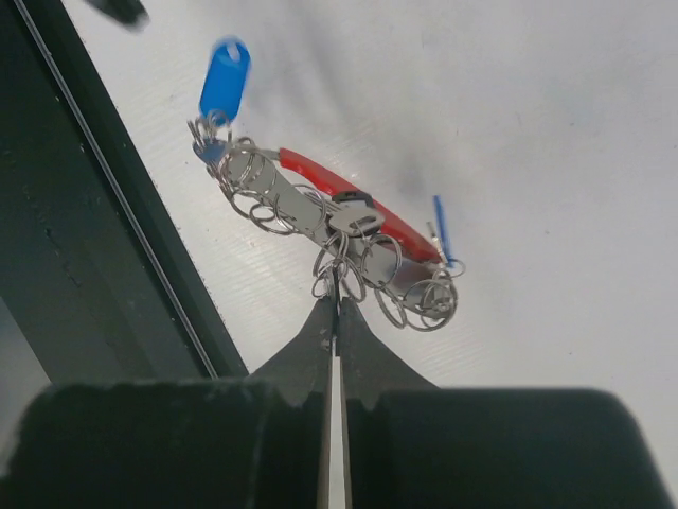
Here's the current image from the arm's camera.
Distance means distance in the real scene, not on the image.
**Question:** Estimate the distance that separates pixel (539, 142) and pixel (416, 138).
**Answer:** As the crow flies, pixel (539, 142) to pixel (416, 138) is 8.7 centimeters.

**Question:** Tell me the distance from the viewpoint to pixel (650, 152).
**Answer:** The distance from the camera to pixel (650, 152) is 28.8 centimeters.

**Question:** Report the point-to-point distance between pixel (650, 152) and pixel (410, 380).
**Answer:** Pixel (650, 152) and pixel (410, 380) are 30.8 centimeters apart.

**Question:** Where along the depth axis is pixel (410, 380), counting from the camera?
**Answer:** Seen from the camera, pixel (410, 380) lies at a depth of 8.0 centimeters.

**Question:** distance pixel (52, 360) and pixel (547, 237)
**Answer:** The direct distance between pixel (52, 360) and pixel (547, 237) works out to 41.7 centimeters.

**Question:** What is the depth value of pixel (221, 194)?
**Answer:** The estimated depth of pixel (221, 194) from the camera is 31.7 centimeters.

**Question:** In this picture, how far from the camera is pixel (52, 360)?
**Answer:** In this image, the depth of pixel (52, 360) is roughly 35.2 centimeters.

